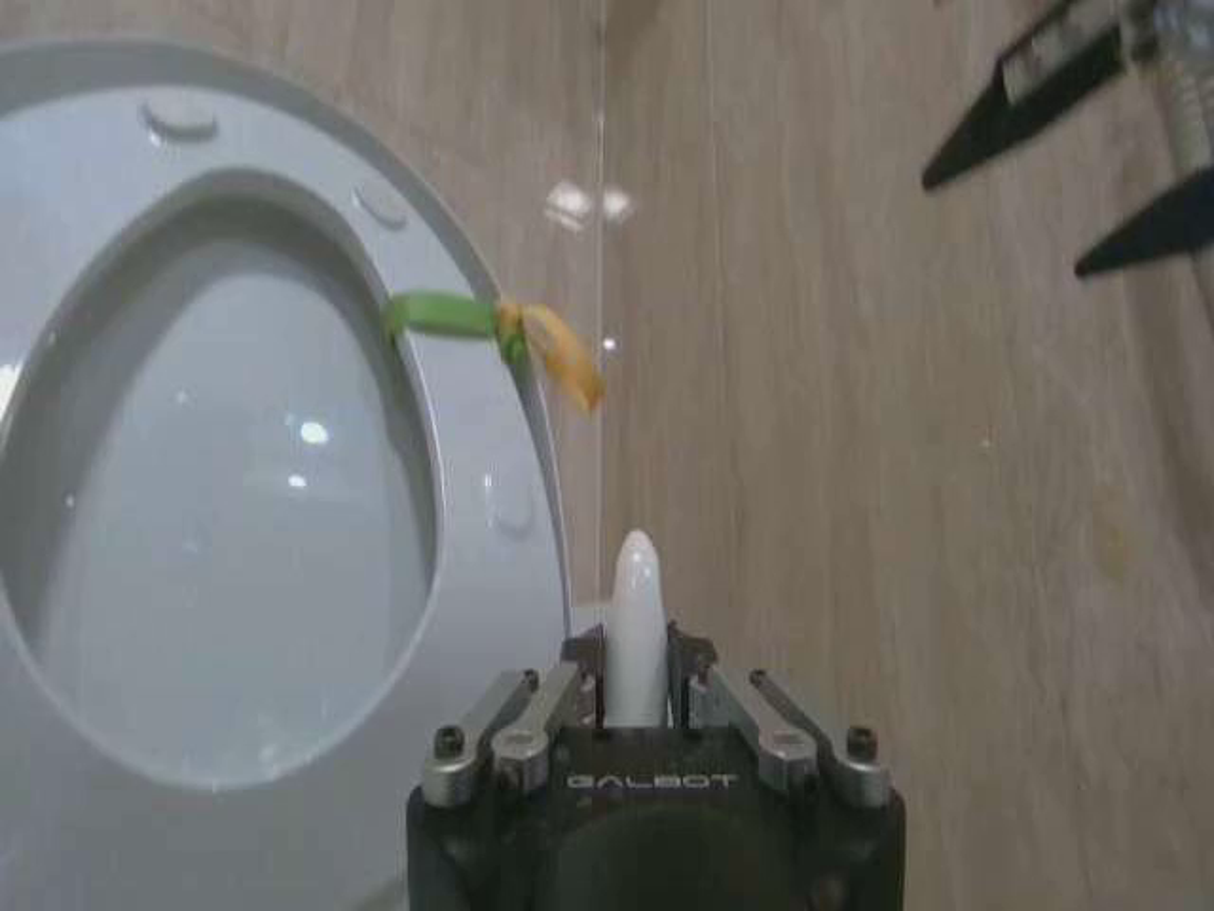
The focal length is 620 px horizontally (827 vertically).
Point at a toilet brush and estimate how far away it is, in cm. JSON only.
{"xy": [634, 644], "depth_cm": 18.8}
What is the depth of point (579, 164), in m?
1.042
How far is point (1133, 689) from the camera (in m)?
0.402
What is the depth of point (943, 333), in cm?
54.2
